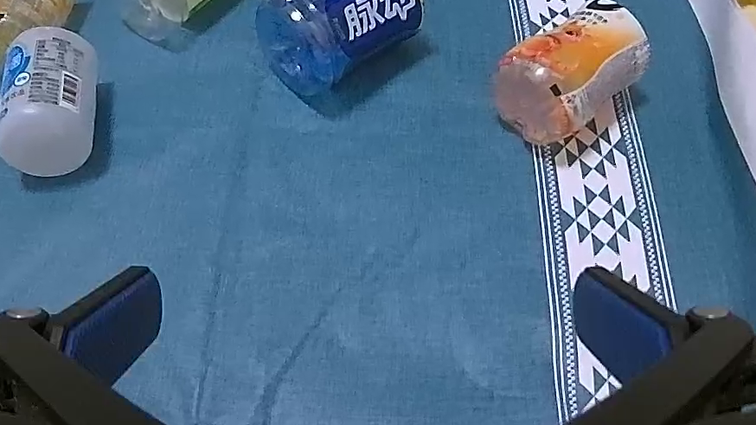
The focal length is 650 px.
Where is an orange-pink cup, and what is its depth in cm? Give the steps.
Pixel: (574, 78)
Edges: (539, 33), (601, 107)
Size in the image = √((601 − 539)² + (107 − 33)²) = 97 px
Physical size ≈ 5.4 cm
Depth = focal length × physical size / size in the image = 650 × 5.4 / 97 = 36.2 cm
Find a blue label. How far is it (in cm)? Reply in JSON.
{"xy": [19, 59], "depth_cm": 34.5}
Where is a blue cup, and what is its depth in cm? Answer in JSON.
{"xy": [345, 30], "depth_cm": 36.1}
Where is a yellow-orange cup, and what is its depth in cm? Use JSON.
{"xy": [29, 4], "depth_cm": 38.7}
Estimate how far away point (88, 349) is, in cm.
9.8
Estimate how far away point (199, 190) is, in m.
0.36
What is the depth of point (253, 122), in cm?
38.7
